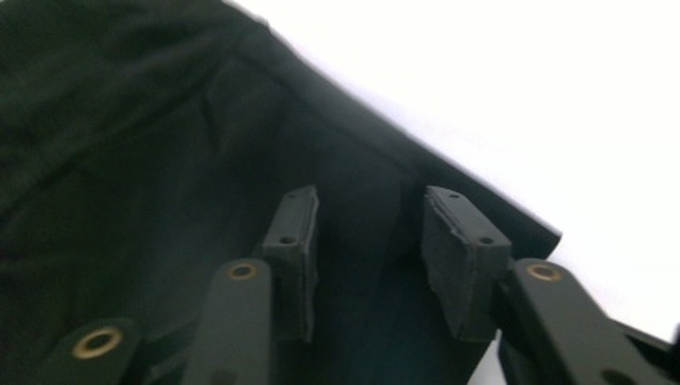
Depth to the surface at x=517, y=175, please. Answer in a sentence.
The z-distance from the camera to the surface at x=517, y=175 is 13.8 cm.
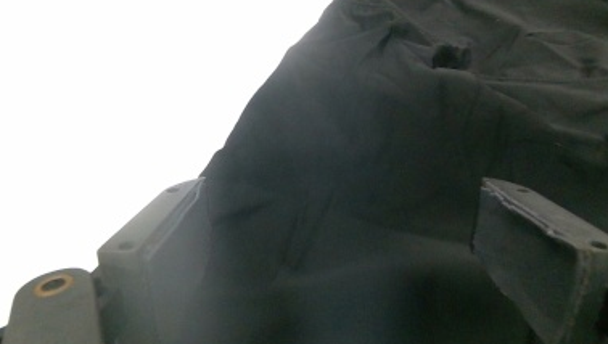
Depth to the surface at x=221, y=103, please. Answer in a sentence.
The z-distance from the camera to the surface at x=221, y=103 is 17.9 cm.
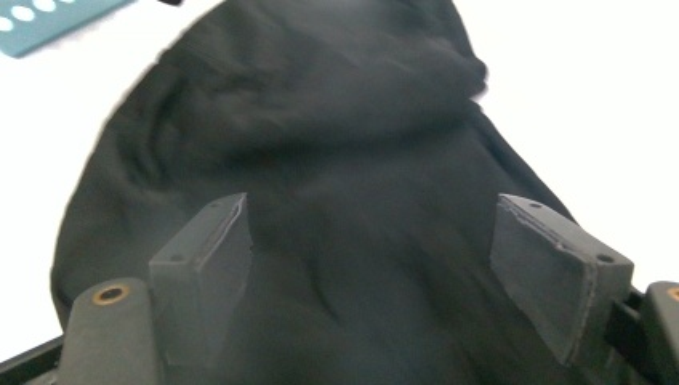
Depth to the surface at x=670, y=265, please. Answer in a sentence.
The z-distance from the camera to the surface at x=670, y=265 is 13.3 cm.
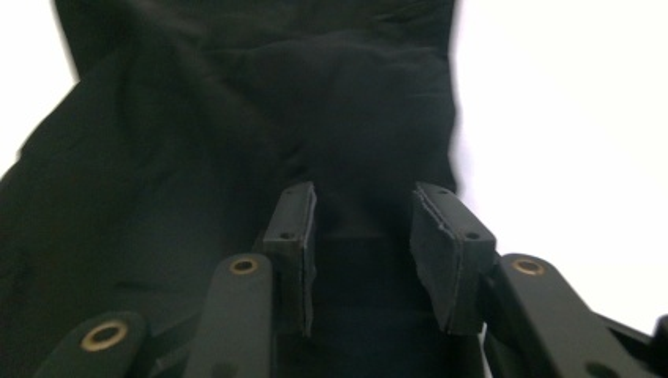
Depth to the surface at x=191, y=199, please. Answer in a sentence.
The z-distance from the camera to the surface at x=191, y=199 is 15.2 cm.
